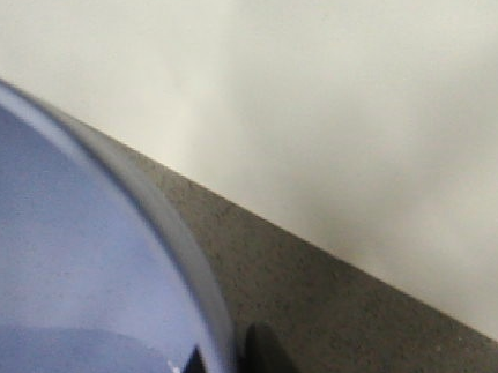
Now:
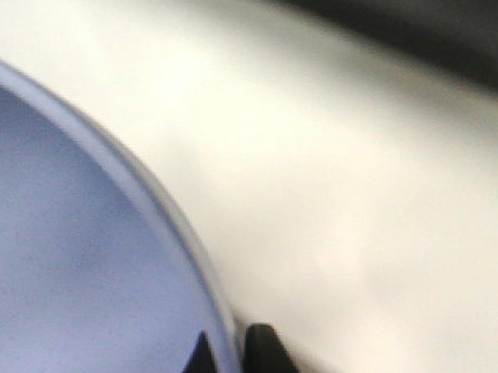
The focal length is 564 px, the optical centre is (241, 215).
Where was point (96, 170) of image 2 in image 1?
moved
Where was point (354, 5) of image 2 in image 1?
out of view
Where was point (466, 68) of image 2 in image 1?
out of view
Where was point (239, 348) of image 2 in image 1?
on the gripper
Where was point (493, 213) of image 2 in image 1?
out of view
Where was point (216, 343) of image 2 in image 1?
on the gripper
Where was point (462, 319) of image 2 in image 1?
out of view
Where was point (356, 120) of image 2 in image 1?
out of view
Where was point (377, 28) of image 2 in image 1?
out of view
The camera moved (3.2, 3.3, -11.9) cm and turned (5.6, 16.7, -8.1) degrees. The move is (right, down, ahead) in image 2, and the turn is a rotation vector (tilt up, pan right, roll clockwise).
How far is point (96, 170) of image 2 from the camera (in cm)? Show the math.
Same point in image 1: it moved, so can't triangulate
Depth ≈ 12.9 cm
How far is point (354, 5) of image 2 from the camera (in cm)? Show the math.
Same point in image 1: out of view, so can't triangulate
Depth ≈ 25.1 cm
